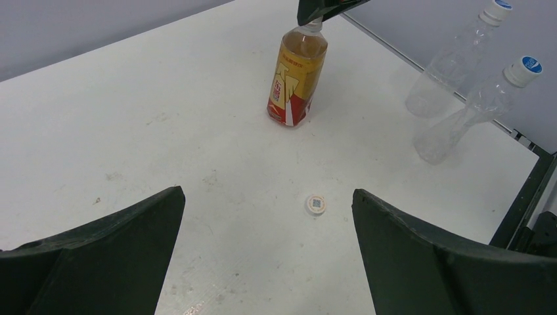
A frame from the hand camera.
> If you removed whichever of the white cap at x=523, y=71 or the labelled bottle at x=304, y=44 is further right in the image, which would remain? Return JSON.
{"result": "the labelled bottle"}
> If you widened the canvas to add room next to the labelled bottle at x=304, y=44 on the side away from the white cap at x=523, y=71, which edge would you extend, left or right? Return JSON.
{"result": "left"}
